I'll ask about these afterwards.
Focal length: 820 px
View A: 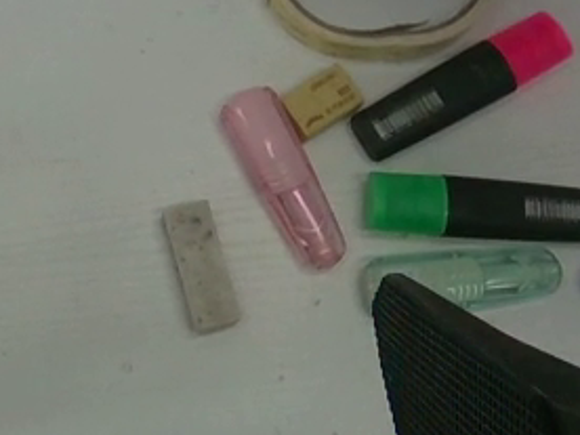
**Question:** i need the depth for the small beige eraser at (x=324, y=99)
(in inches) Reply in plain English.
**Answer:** 14.6 inches from the camera.

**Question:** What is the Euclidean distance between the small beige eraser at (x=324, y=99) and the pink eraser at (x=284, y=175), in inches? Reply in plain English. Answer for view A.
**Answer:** The distance is about 1.6 inches.

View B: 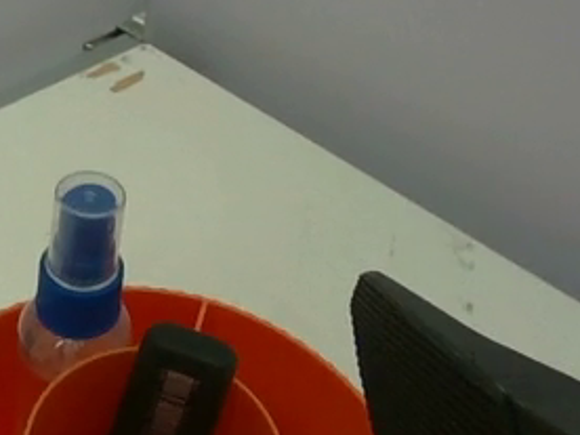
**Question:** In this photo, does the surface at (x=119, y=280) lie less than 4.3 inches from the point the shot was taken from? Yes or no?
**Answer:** No.

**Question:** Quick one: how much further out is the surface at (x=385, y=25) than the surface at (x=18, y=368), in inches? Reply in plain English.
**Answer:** Looks like 10.2 inches.

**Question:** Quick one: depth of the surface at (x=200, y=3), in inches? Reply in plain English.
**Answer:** Roughly 22.0 inches from the viewpoint.

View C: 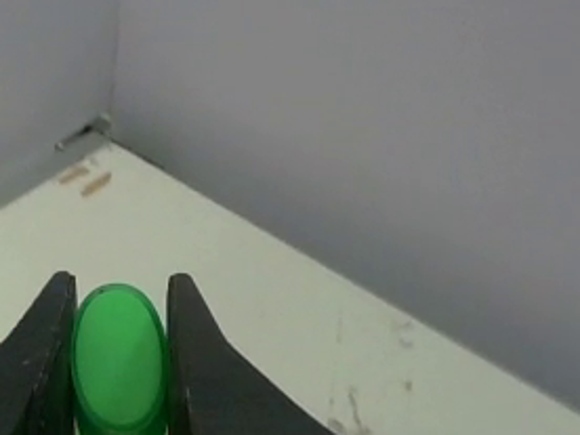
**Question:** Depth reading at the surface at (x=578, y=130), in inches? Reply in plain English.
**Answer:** Around 18.0 inches.

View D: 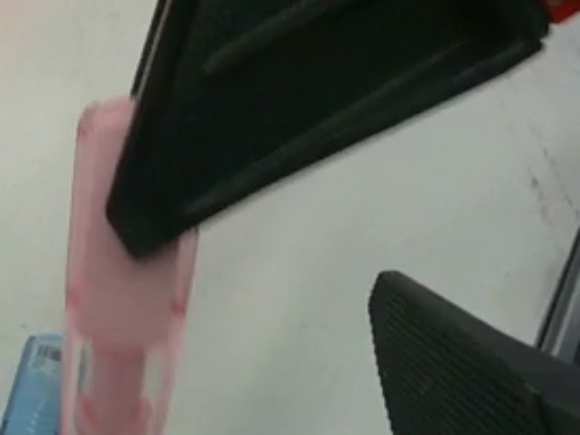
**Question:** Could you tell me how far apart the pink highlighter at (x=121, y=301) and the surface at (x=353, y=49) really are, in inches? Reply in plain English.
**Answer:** Straight line: 2.5 inches.

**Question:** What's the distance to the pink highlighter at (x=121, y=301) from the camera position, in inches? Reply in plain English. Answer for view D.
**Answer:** It's roughly 6.0 inches from the lens.

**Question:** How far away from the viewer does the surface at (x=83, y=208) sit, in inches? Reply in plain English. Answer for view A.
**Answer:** Roughly 13.9 inches.

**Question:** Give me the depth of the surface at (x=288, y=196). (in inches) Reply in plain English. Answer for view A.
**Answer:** 14.1 inches from the camera.

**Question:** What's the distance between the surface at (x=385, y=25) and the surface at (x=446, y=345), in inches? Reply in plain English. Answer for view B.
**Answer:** About 15.7 inches.

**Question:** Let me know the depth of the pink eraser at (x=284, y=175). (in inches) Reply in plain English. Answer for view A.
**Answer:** Around 14.1 inches.

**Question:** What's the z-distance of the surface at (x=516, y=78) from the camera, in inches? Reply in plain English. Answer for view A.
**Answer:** 15.1 inches.

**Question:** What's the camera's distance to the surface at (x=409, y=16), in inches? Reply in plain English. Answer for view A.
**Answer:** It's roughly 15.6 inches from the lens.

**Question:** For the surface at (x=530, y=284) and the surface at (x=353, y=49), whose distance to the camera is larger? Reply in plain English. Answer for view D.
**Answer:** That's the surface at (x=530, y=284).

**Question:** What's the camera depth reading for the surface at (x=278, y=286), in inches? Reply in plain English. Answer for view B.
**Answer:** Roughly 15.8 inches from the viewpoint.

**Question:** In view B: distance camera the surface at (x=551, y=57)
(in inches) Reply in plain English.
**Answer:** It's roughly 17.5 inches from the lens.

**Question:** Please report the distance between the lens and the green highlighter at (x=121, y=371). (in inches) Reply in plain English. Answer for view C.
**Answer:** I'd say 4.7 inches.

